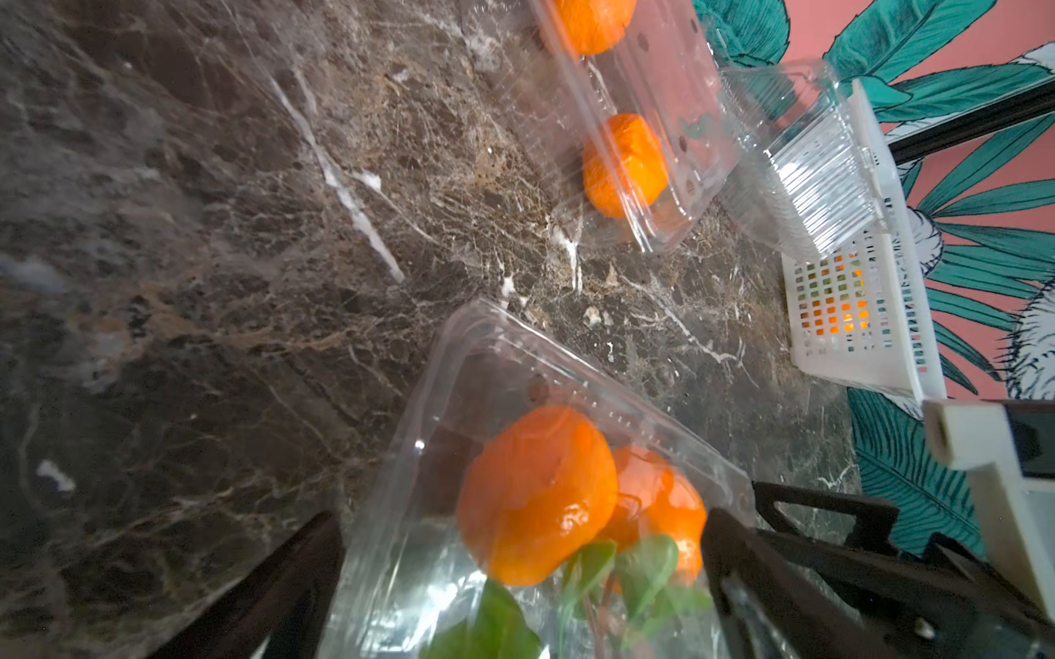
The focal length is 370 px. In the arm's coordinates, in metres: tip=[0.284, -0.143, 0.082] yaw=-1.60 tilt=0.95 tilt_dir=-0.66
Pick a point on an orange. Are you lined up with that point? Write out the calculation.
Orange: pixel (639, 152)
Spot straight below the gripper: (408, 491)
Offset right in the image ≈ 0.103 m
Offset up in the image ≈ 0.164 m
Image right, in the arm's axes = (cos(yaw), sin(yaw)) = (cos(-1.60), sin(-1.60)) = (-0.029, -1.000)
Image up, in the arm's axes = (-sin(yaw), cos(yaw)) = (1.000, -0.029)
Move = offset right · image right + offset up · image up = 0.103 · (-0.029, -1.000) + 0.164 · (1.000, -0.029) = (0.161, -0.108) m
New position = tip + move = (0.284, -0.143) + (0.161, -0.108) = (0.445, -0.251) m
Length of the move = √(0.161² + (-0.108)²) = 0.194 m
Lined up (within 0.02 m)? 0.194 ≥ 0.02, so no
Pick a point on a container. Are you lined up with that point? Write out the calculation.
Container: pixel (412, 586)
Spot straight below the gripper: (408, 491)
Offset right in the image ≈ 0.003 m
Offset up in the image ≈ -0.032 m
Image right, in the arm's axes = (cos(yaw), sin(yaw)) = (cos(-1.60), sin(-1.60)) = (-0.029, -1.000)
Image up, in the arm's axes = (-sin(yaw), cos(yaw)) = (1.000, -0.029)
Move = offset right · image right + offset up · image up = 0.003 · (-0.029, -1.000) + (-0.032) · (1.000, -0.029) = (-0.032, -0.002) m
New position = tip + move = (0.284, -0.143) + (-0.032, -0.002) = (0.252, -0.145) m
Length of the move = √((-0.032)² + (-0.002)²) = 0.032 m
Lined up (within 0.02 m)? 0.032 ≥ 0.02, so no
